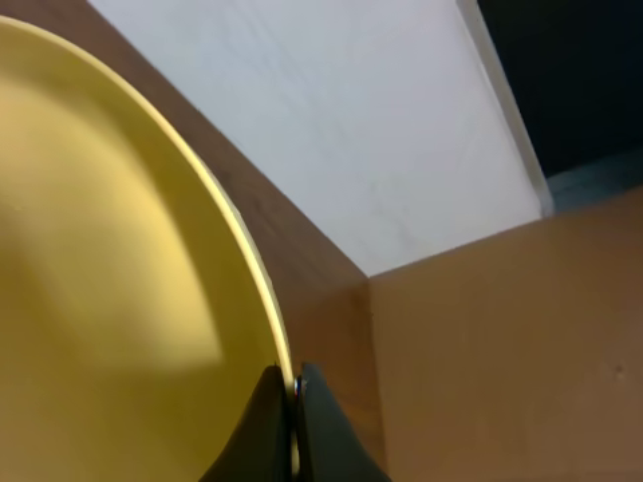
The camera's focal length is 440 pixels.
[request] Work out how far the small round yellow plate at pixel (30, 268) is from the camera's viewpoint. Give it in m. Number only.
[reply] 0.122
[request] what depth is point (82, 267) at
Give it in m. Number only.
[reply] 0.118
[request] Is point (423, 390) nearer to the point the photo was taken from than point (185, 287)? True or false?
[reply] false
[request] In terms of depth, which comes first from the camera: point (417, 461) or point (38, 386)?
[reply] point (38, 386)
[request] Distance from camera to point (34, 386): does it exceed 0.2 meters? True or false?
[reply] false
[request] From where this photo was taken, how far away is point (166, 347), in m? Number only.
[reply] 0.115
